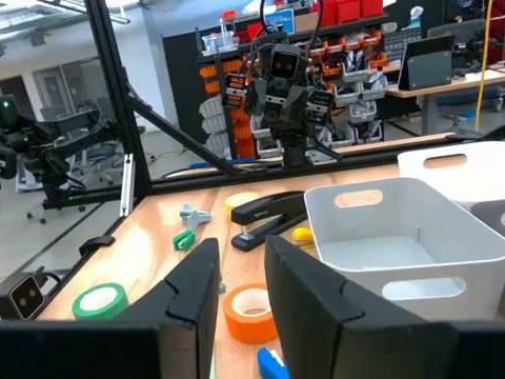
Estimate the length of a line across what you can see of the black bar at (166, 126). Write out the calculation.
Physical span ≈ 28.9 cm
Opposite edges: (127, 98), (235, 175)
Span in the image = √((235 − 127)² + (175 − 98)²) = 133 px
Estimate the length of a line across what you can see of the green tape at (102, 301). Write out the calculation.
Physical span ≈ 6.3 cm
Opposite edges: (75, 301), (127, 301)
Span in the image = 127 − 75 = 52 px
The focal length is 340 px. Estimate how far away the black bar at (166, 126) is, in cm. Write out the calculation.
Depth = focal length × physical span ÷ span in the image = 340 × 28.9 ÷ 133 = 73.9 cm
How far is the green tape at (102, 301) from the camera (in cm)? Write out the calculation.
Depth = focal length × physical span ÷ span in the image = 340 × 6.3 ÷ 52 = 41.2 cm
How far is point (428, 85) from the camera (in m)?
2.034
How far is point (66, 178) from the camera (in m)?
0.872
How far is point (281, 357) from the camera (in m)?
0.301
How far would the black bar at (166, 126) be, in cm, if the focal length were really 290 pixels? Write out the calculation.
Depth = focal length × physical span ÷ span in the image = 290 × 28.9 ÷ 133 = 63.0 cm
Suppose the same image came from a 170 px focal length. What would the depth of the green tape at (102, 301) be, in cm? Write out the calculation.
Depth = focal length × physical span ÷ span in the image = 170 × 6.3 ÷ 52 = 20.6 cm
